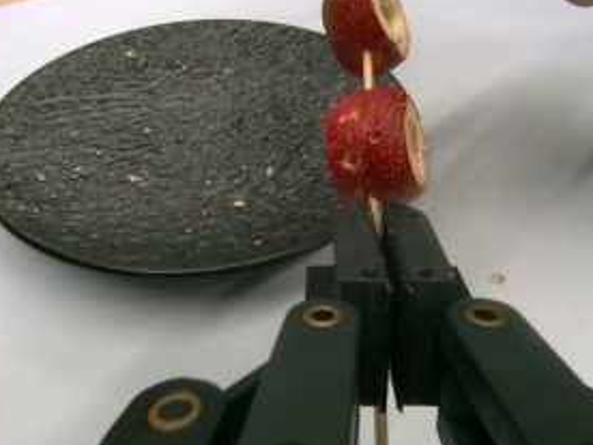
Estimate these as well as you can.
Compute the depth of point (546, 188) in camera coordinates. Use centimeters.
23.2 centimetres
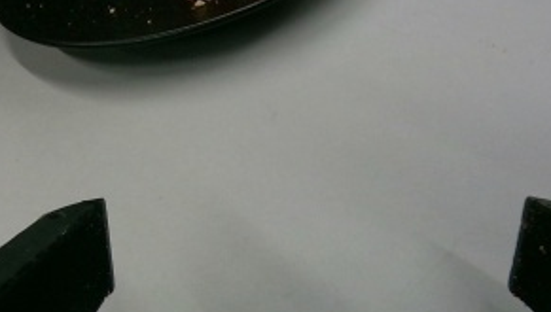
Compute the depth of the plate at (99, 17) in camera coordinates. Use centimeters.
18.9 centimetres
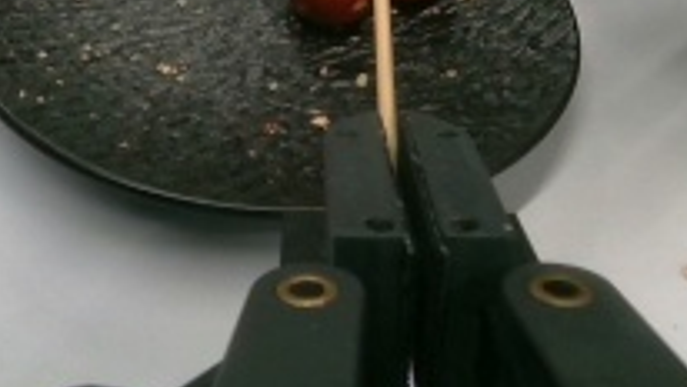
Compute the depth of point (195, 85) in camera coordinates. Use centimeters.
22.4 centimetres
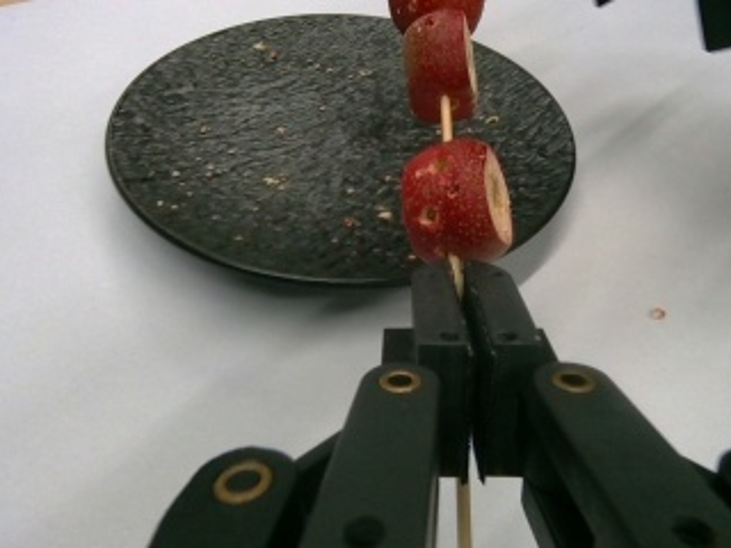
Compute the depth of point (407, 425) in camera coordinates. Use centimeters.
6.2 centimetres
